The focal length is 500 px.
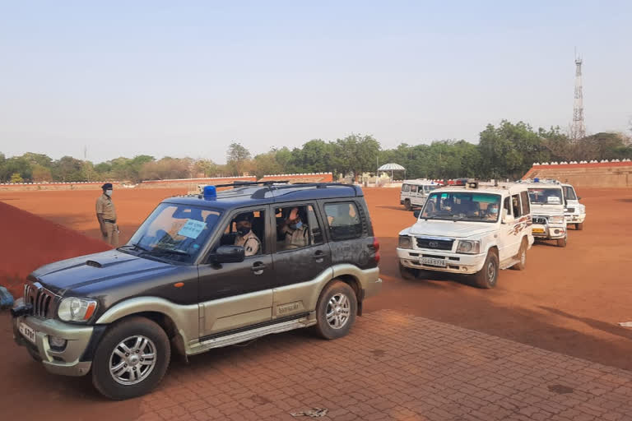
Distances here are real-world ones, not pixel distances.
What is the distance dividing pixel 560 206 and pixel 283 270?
42.1ft

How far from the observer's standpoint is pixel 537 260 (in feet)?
44.6

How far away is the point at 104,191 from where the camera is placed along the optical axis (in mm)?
11336

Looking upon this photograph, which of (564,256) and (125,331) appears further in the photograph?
(564,256)

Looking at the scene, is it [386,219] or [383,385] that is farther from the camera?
[386,219]

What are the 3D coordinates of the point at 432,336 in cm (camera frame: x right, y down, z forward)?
(166, 180, 706)

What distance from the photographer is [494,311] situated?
8.52 m

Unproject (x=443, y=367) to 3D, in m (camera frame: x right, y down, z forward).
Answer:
(1.52, 1.87, 5.92)

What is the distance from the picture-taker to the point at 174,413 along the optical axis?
4.67m

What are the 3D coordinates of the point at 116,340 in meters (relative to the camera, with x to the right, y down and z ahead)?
(-1.92, 1.25, 4.77)

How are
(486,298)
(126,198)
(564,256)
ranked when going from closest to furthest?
(486,298) < (564,256) < (126,198)

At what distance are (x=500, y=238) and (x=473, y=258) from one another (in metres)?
1.30

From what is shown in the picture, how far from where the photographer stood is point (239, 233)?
6.15 meters

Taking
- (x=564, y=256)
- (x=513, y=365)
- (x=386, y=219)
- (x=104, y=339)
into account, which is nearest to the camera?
(x=104, y=339)

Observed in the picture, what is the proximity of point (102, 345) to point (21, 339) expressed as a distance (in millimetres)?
1169

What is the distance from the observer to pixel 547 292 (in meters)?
9.80

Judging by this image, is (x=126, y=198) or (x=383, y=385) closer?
(x=383, y=385)

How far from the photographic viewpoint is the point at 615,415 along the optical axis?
4699 mm

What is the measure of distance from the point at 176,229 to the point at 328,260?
2036mm

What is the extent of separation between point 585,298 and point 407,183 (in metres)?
23.9

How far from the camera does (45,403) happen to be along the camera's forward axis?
4.78 metres

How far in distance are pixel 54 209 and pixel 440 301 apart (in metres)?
34.4

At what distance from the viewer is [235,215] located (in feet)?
19.6
